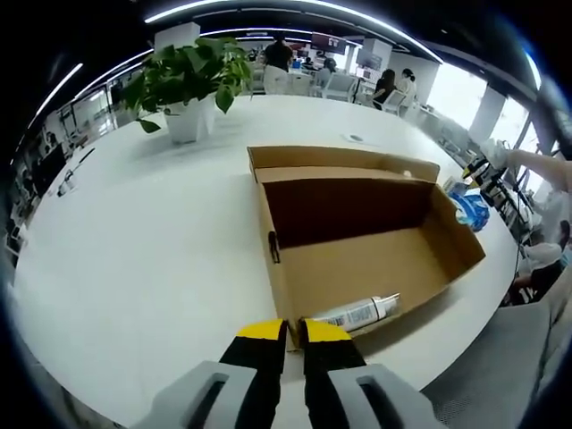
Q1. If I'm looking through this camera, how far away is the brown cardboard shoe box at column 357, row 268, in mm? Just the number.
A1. 237

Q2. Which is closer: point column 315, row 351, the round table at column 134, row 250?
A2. point column 315, row 351

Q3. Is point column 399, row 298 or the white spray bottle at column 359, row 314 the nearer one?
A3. white spray bottle at column 359, row 314

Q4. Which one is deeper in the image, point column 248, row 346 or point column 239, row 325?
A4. point column 239, row 325

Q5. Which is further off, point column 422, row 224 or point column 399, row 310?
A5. point column 422, row 224

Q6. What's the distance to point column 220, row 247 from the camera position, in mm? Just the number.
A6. 237

